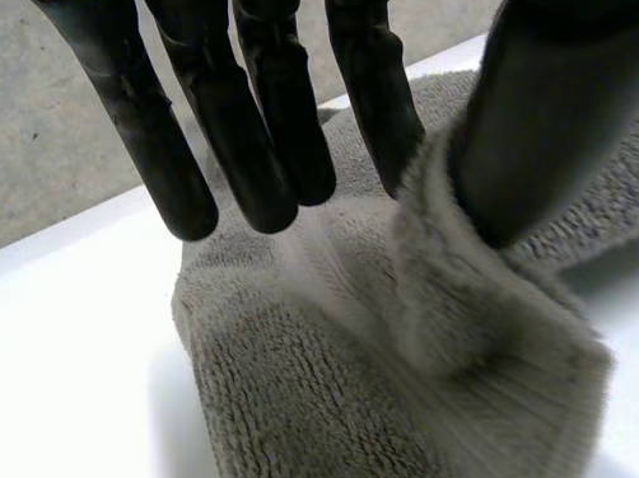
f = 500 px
1. Distance of point <70, 148> from the lens?
About 61.0 cm
2. What's the range from the camera to point <46, 101>?
About 58.8 cm
3. Tell me how far into the scene point <31, 148> sits, measured from the camera.
About 59.2 cm
4. From the camera, how far is point <66, 162>?
About 61.1 cm
5. Please determine how far apart point <46, 101> and point <476, 3> are.
About 65.3 cm
